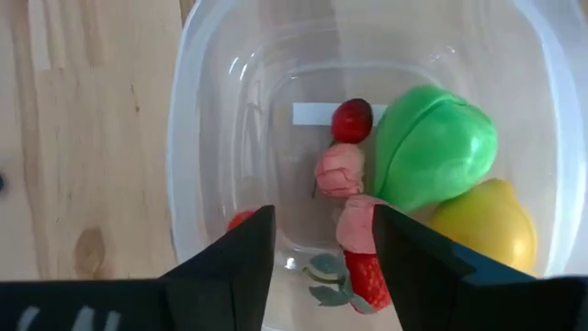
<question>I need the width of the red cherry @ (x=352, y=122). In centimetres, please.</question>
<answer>1.9 cm</answer>
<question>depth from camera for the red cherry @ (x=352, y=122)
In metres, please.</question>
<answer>0.138 m</answer>
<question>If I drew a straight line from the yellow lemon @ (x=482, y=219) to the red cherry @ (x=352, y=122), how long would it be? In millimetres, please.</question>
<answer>68 mm</answer>
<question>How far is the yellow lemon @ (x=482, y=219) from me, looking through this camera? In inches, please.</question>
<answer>4.8 in</answer>
